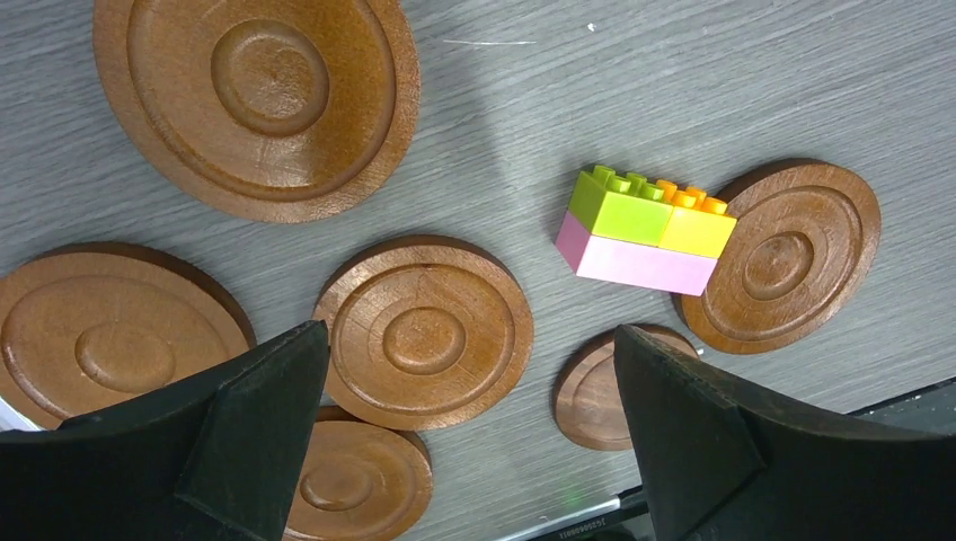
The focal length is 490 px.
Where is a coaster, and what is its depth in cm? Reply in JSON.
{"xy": [260, 89], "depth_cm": 18.0}
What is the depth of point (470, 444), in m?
0.289
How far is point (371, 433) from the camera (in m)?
0.259
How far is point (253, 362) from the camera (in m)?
0.108
